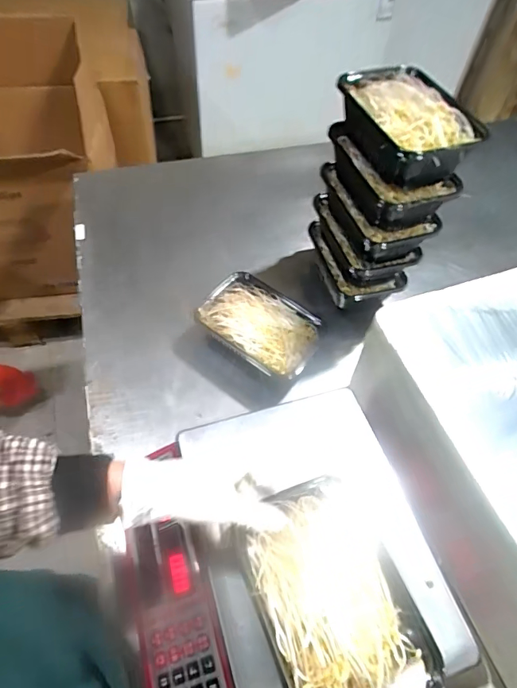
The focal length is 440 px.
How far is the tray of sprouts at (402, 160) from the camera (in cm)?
54.0
